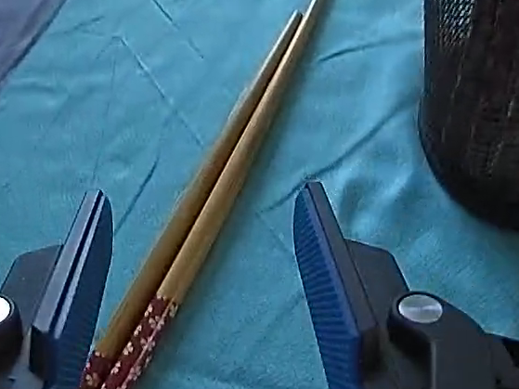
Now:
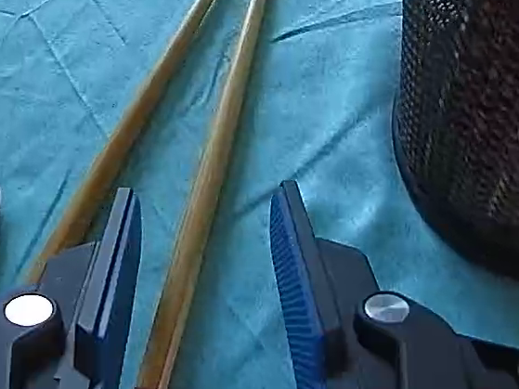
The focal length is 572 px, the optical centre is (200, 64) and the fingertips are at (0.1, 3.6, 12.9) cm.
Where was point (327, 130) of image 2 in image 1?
[367, 124]
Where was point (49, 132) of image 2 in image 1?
[139, 127]
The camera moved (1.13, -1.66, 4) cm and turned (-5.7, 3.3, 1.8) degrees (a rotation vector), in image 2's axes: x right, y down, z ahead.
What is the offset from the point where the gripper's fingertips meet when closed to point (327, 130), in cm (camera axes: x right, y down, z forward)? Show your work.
Match in image 1: (367, 124)
Lens distortion: small
With the camera's turn undone = (367, 124) rotated by (5.7, -3.3, -1.8) degrees = (332, 62)
Parallax in y = 62 − 130 = -68 px
Pixels from centre = 62 − 64 = -2 px
Depth = (focal length × move down − pixels from centre × move ahead) ÷ parallax = (572 × (-1.66) − (-2) × 4) ÷ (-68) = (-949.52 − (-8)) ÷ (-68) = -941.52 ÷ (-68) = 13.8 cm
Right of the camera = (x − centre x) × depth ÷ focal length = (327 − 200) × 13.8 ÷ 572 = 3.1 cm
Down from the camera = (y − centre y) × depth ÷ focal length = (130 − 64) × 13.8 ÷ 572 = 1.6 cm
From the fingertips = (right, down, depth) − fingertips = (3.1, 1.6, 13.8) − (0.1, 3.6, 12.9) = (3.0, -2.0, 0.9) cm
Between the fingers? maybe
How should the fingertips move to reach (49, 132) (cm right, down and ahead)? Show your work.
Match in image 1: (139, 127)
Lens distortion: small
With the camera's turn undone = (139, 127) rotated by (5.7, -3.3, -1.8) degrees = (107, 73)
Parallax in y = 73 − 132 = -59 px
Pixels from centre = 73 − 64 = 9 px
Depth = (focal length × move down − pixels from centre × move ahead) ÷ parallax = (572 × (-1.66) − 9 × 4) ÷ (-59) = (-949.52 − 36) ÷ (-59) = -985.52 ÷ (-59) = 16.7 cm
Right of the camera = (x − centre x) × depth ÷ focal length = (49 − 200) × 16.7 ÷ 572 = -4.4 cm
Down from the camera = (y − centre y) × depth ÷ focal length = (132 − 64) × 16.7 ÷ 572 = 2.0 cm
From the fingertips = (right, down, depth) − fingertips = (-4.4, 2.0, 16.7) − (0.1, 3.6, 12.9) = (-4.5, -1.6, 3.8) cm
Between the fingers? no
